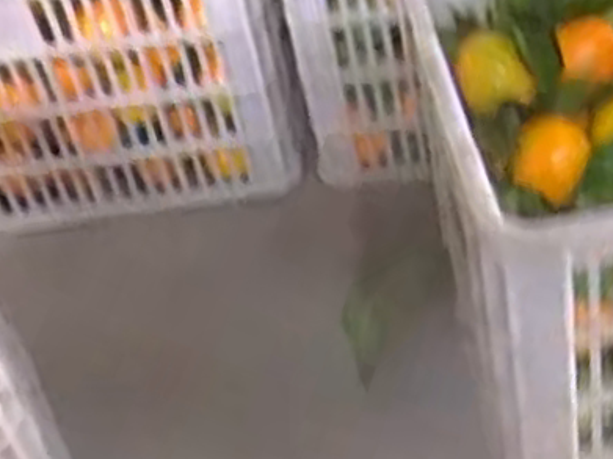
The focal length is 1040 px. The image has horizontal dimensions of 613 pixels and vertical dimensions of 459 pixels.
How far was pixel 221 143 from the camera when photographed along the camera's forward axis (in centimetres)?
101.2

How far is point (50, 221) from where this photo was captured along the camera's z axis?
3.544 ft

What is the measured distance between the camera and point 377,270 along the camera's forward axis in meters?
0.944

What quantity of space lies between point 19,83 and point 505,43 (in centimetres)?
46.6

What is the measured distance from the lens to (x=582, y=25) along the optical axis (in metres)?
0.695

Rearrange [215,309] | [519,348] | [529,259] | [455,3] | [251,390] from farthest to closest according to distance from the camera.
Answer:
1. [215,309]
2. [251,390]
3. [455,3]
4. [519,348]
5. [529,259]

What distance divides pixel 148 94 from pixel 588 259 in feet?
1.821

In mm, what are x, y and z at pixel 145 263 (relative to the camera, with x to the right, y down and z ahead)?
(-154, 34, 1059)

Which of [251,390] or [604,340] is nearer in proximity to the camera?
[604,340]

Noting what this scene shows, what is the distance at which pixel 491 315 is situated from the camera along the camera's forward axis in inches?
24.10

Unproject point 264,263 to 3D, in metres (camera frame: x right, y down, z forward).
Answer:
(-0.038, 0.033, 1.026)

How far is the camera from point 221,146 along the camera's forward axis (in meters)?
1.013

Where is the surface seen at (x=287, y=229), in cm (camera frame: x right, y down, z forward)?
(-1.6, 0.0, 102.6)

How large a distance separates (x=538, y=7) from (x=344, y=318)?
0.329 m

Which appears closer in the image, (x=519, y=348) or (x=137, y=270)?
(x=519, y=348)

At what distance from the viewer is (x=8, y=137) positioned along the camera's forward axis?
1024 millimetres

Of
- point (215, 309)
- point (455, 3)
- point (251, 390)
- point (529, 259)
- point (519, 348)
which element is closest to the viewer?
point (529, 259)

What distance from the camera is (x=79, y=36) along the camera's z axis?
948mm

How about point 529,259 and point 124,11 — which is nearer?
point 529,259

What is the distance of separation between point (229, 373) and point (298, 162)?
21.6 cm

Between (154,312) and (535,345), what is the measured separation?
53.7cm

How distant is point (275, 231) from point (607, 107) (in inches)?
17.15

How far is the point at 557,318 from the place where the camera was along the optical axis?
1.824 feet
